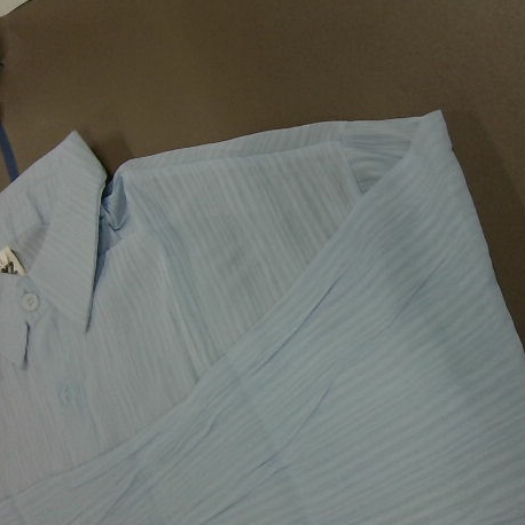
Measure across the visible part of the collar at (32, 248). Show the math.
Actual size: about 14.4 cm
Edge pixels: (20, 364), (42, 157)
Size in pixels = sqrt((42 - 20)^2 + (364 - 157)^2) = 208 px
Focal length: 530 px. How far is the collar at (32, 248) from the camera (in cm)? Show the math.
Distance from the camera = focal length * actual size / size in pixels = 530 * 14.4 / 208 = 36.7 cm
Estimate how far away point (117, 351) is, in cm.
33.1
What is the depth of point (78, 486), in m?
0.34
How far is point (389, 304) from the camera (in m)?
0.25
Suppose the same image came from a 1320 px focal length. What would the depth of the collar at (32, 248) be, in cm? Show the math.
Distance from the camera = focal length * actual size / size in pixels = 1320 * 14.4 / 208 = 91.4 cm
